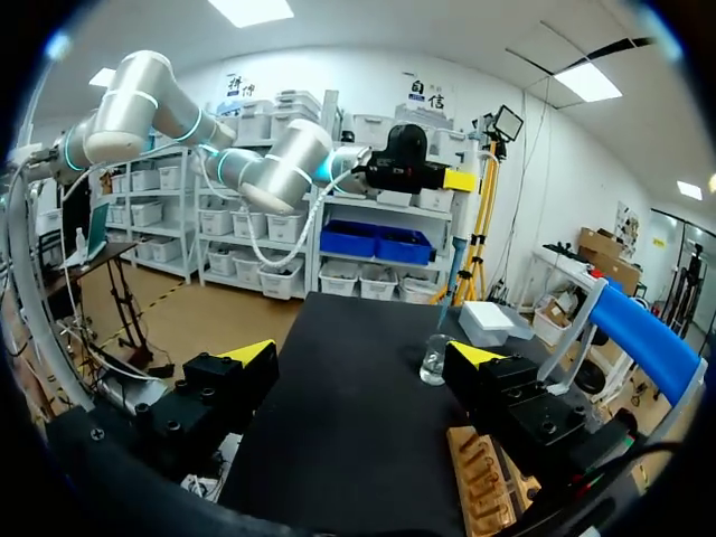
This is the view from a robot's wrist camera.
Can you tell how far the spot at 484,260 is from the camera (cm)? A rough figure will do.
approx. 236 cm
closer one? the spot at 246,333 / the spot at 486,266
the spot at 246,333
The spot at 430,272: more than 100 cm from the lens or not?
yes
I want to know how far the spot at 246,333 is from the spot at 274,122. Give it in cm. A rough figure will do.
approx. 162 cm
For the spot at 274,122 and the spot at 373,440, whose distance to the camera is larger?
the spot at 274,122
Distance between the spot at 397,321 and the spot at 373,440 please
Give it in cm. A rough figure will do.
approx. 35 cm
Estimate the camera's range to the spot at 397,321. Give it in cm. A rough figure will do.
approx. 60 cm
